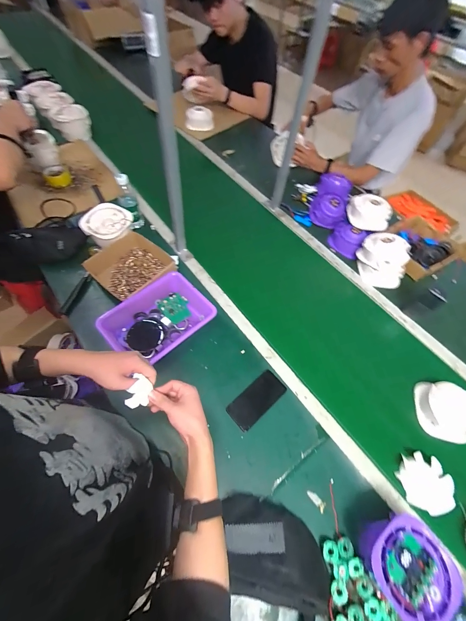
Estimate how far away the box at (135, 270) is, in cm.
82.0
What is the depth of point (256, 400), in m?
0.674
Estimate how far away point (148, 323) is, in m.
0.683
